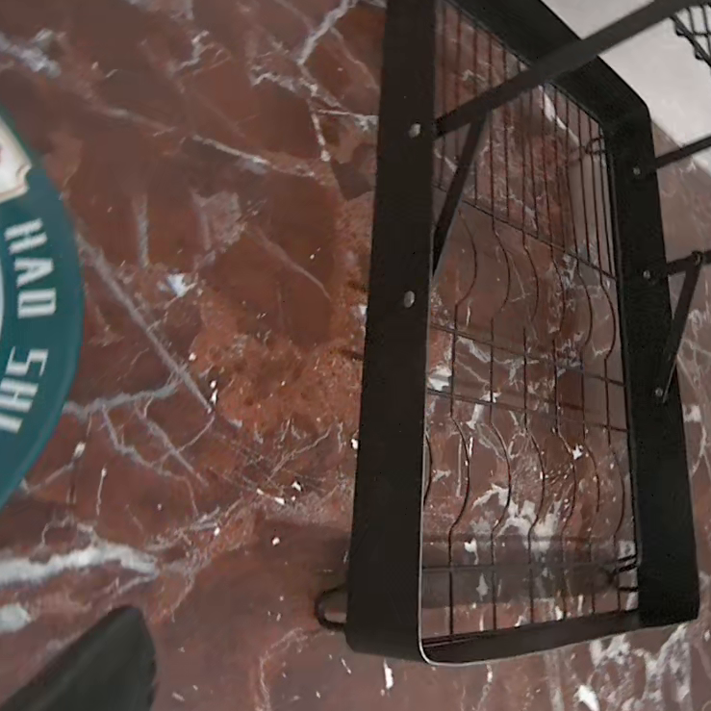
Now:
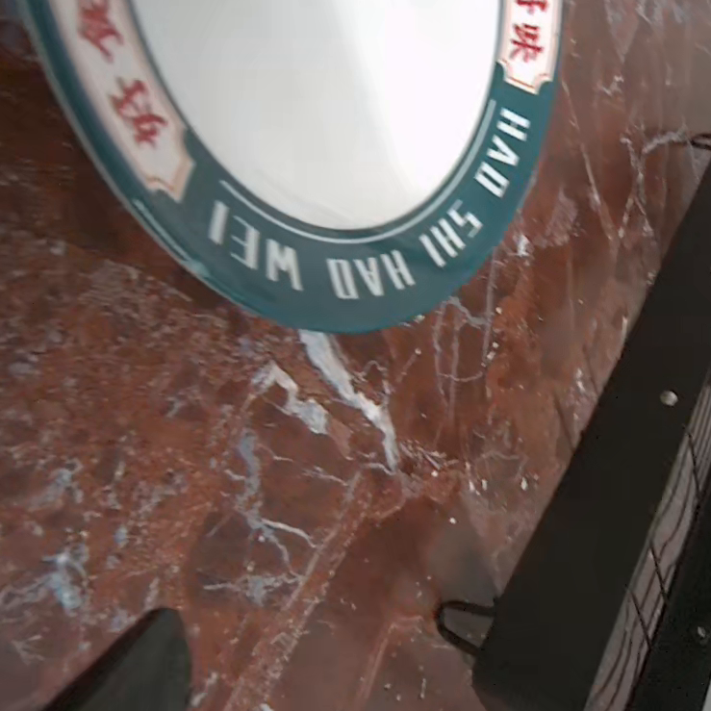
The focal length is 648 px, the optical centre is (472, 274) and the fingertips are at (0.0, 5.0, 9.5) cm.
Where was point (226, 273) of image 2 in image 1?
out of view
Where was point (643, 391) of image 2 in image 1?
[389, 304]
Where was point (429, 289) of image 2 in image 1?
[15, 458]
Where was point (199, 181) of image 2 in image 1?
out of view
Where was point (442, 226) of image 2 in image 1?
[5, 389]
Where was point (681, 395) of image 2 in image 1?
[417, 291]
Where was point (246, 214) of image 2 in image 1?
out of view
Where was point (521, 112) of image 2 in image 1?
[25, 218]
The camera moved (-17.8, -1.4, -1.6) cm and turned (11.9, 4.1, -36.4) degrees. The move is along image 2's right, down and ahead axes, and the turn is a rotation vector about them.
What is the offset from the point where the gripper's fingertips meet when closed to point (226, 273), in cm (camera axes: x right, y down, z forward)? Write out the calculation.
Same point in image 1: out of view, so can't triangulate
Depth ~ 15.6 cm
Right of the camera = (x - centre x) * depth / focal length = (226 - 472) * 15.6 / 648 = -5.9 cm
Down from the camera = (y - centre y) * depth / focal length = (273 - 274) * 15.6 / 648 = 0.0 cm
Offset = (right, down, depth) - fingertips = (-5.9, 0.0, 15.6) - (0.0, 5.0, 9.5) = (-5.9, -5.0, 6.1) cm
Between the fingers? no
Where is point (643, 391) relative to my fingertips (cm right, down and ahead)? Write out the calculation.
Same point in image 1: (389, 304)
Lens distortion: small
Corrected for the turn = (389, 304) rotated by (-11.9, -4.1, 36.4) degrees = (298, 362)
Disparity in x = 298 - 643 = -345 px
Pixels from centre = 298 - 472 = -174 px
Depth = (focal length * move right - pixels from centre * move ahead) / disparity = (648 * (-17.8) - (-174) * (-1.6)) / (-345) = (-11534.4 - 278.4) / (-345) = -11812.8 / (-345) = 34.2 cm
Right of the camera ~ 9.0 cm
Down from the camera ~ 5.8 cm
Offset = (right, down, depth) - fingertips = (9.0, 5.8, 34.2) - (0.0, 5.0, 9.5) = (9.0, 0.8, 24.7) cm
Between the fingers? no
